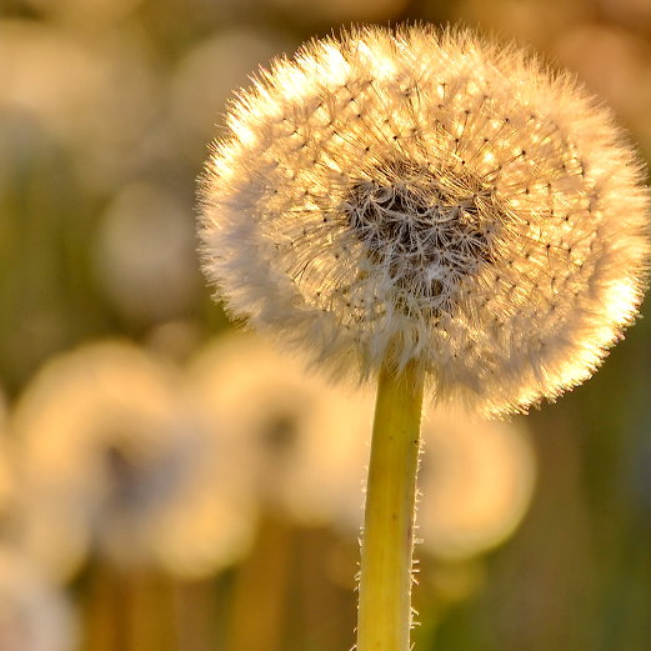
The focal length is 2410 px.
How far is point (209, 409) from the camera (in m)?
0.421
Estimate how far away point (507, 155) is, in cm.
24.3
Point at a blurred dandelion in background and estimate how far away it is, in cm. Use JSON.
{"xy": [124, 469], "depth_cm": 40.7}
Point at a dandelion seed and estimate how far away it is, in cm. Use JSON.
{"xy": [427, 213], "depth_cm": 23.9}
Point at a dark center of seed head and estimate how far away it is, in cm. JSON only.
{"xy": [421, 231], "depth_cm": 23.8}
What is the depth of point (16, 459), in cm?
40.0
